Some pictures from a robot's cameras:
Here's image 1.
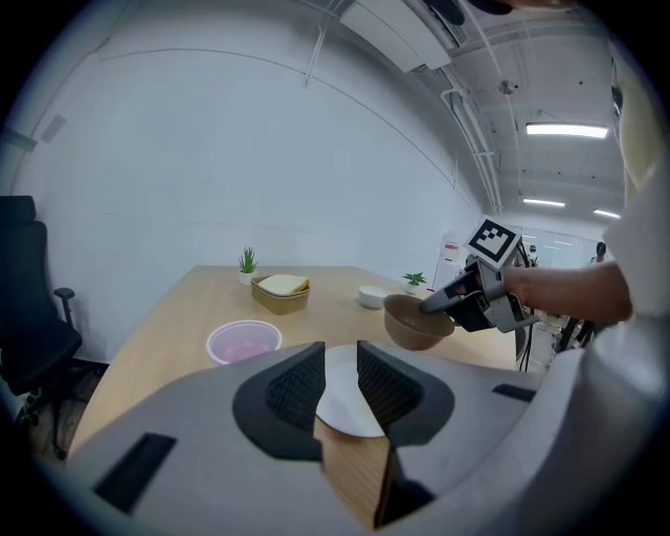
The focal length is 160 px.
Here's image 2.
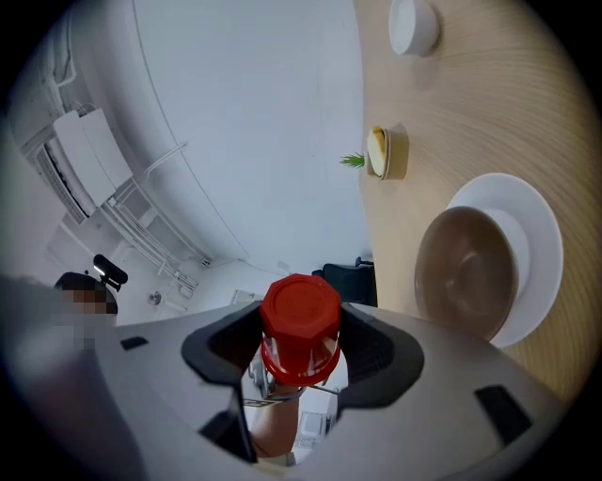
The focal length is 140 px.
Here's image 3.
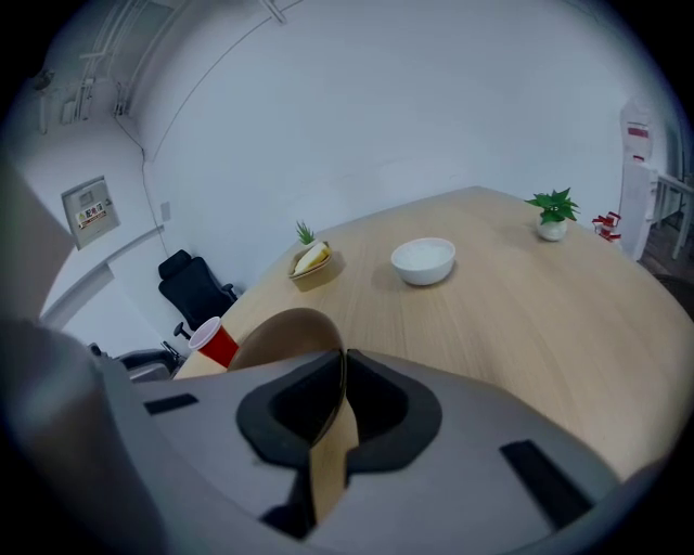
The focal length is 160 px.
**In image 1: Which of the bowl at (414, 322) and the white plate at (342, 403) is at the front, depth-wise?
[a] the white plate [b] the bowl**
[a]

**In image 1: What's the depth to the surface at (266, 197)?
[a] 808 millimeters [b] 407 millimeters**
[a]

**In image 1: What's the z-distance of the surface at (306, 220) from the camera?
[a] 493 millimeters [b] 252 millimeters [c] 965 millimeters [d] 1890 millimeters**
[c]

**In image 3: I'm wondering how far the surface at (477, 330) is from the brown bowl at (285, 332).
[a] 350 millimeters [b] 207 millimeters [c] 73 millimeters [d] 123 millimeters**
[b]

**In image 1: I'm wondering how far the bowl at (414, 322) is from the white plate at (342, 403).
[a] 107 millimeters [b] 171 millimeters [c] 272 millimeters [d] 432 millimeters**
[b]

